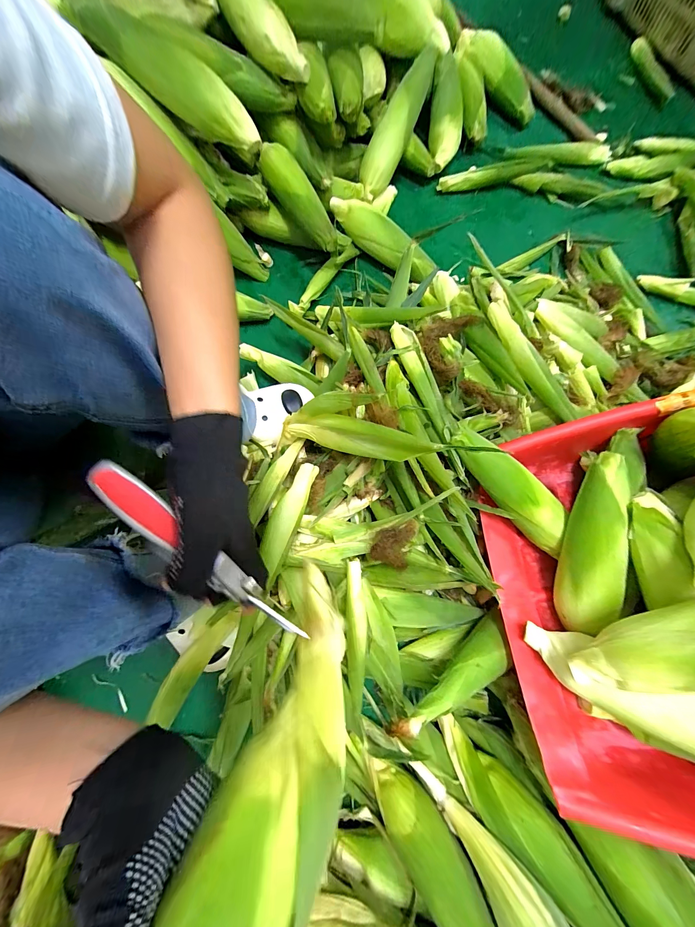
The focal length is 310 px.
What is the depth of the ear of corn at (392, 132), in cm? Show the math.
Endpoints: (432, 47), (365, 195)
Physical span ≈ 30.8 cm
Span in the image = sqrt((432 - 365)^2 + (195 - 47)^2) = 162 px
Distance = focal length * physical span / span in the image = 310 * 30.8 / 162 = 58.9 cm
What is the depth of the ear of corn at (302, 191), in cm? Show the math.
Endpoints: (262, 145), (335, 252)
Physical span ≈ 22.7 cm
Span in the image = sqrt((335 - 262)^2 + (252 - 145)^2) = 130 px
Distance = focal length * physical span / span in the image = 310 * 22.7 / 130 = 54.1 cm
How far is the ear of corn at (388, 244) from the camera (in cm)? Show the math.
Endpoints: (330, 200), (429, 274)
Physical span ≈ 23.4 cm
Span in the image = sqrt((429 - 330)^2 + (274 - 200)^2) = 124 px
Distance = focal length * physical span / span in the image = 310 * 23.4 / 124 = 58.5 cm
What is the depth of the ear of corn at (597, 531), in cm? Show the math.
Endpoints: (606, 450), (588, 634)
Physical span ≈ 22.0 cm
Span in the image = sqrt((606 - 588)^2 + (634 - 450)^2) = 185 px
Distance = focal length * physical span / span in the image = 310 * 22.0 / 185 = 36.9 cm
